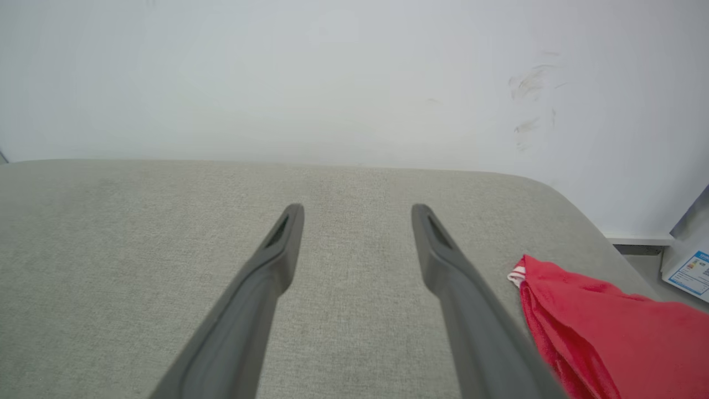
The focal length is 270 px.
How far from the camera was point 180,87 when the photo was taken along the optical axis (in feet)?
1.919

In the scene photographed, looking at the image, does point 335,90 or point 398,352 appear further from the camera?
point 335,90

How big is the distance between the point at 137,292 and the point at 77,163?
434 mm

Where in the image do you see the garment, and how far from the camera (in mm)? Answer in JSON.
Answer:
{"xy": [610, 333], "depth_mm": 191}

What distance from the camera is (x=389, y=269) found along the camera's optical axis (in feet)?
0.880

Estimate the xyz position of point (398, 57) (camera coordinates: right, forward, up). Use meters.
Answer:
(0.089, 0.525, 0.269)

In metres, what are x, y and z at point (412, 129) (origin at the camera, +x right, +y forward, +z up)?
(0.133, 0.599, 0.146)

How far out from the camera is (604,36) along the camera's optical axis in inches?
18.81

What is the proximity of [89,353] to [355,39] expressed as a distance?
1.865 ft

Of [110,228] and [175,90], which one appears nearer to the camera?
[110,228]

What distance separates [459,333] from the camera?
0.213 ft

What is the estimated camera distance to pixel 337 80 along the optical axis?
556 millimetres

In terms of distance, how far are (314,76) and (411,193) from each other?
337mm

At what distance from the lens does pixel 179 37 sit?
0.532m

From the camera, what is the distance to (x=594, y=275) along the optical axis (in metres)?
0.274

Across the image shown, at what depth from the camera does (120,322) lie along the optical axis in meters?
0.218

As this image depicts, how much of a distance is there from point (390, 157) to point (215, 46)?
43.3 centimetres

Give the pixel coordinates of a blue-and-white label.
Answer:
(689, 272)

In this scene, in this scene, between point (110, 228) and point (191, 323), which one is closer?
point (191, 323)
